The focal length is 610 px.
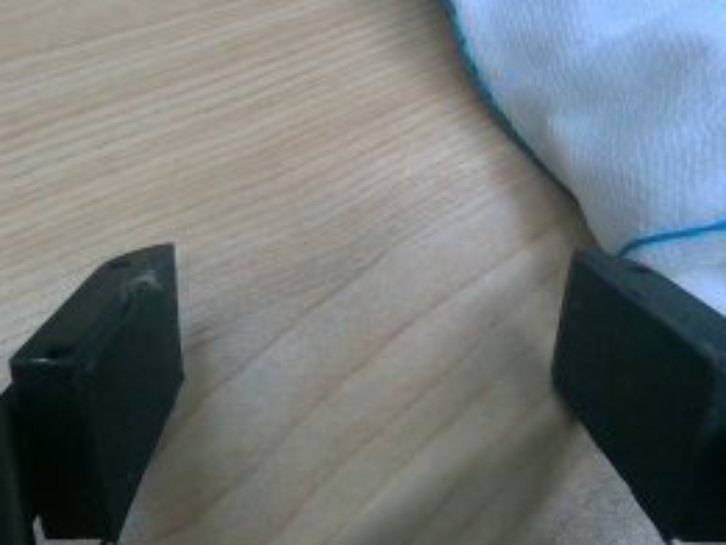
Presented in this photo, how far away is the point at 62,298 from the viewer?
0.353 feet

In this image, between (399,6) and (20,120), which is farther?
(399,6)

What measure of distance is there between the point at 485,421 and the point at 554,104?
0.062 m

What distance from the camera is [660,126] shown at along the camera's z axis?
0.346ft

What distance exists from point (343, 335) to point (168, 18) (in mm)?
93

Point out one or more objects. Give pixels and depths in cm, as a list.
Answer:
- cloth (699, 104): 10.2 cm

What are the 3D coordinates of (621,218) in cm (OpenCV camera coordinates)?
(4.5, -1.0, 11.0)

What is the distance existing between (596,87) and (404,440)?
73mm

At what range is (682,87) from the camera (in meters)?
0.104

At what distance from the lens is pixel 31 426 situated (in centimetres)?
6.3

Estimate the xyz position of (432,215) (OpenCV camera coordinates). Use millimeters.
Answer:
(14, -11, 122)

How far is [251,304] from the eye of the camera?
0.110 metres

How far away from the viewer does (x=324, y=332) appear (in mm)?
108

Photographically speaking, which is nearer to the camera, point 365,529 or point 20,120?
point 365,529

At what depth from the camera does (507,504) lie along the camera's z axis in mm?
97

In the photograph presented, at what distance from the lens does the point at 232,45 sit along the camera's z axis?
14.1cm

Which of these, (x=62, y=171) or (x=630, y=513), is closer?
(x=630, y=513)
